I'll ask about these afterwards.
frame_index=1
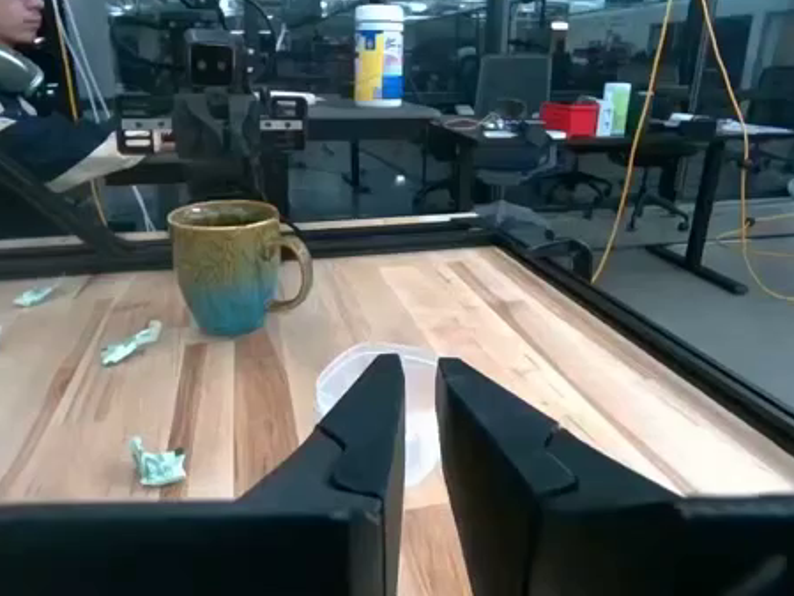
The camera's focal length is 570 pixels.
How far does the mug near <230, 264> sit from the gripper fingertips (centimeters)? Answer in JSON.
{"estimate_cm": 41.6}

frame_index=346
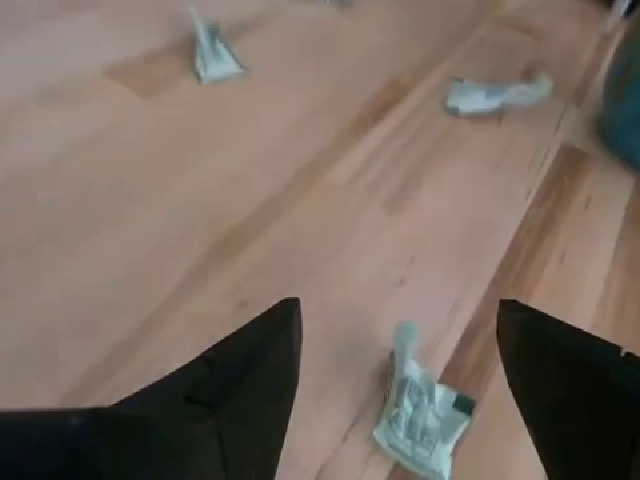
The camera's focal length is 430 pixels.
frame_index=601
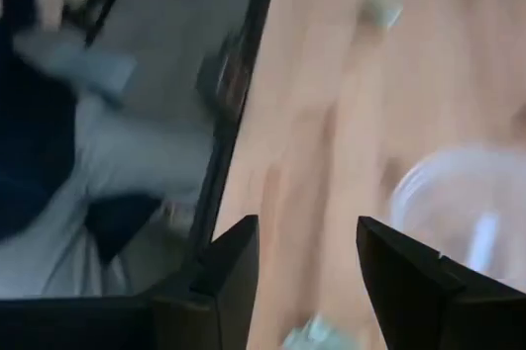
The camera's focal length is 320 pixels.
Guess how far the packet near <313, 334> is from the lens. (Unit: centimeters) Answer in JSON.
{"estimate_cm": 22.7}

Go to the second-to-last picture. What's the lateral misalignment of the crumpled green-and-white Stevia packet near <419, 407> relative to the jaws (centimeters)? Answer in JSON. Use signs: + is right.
{"right_cm": 0.7}

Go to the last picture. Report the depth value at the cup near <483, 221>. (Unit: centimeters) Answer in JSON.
{"estimate_cm": 23.3}

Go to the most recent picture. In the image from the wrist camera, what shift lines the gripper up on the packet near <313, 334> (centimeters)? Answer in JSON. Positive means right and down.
{"right_cm": 1.2, "down_cm": 13.1}

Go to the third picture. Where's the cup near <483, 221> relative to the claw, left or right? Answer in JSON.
{"estimate": "right"}

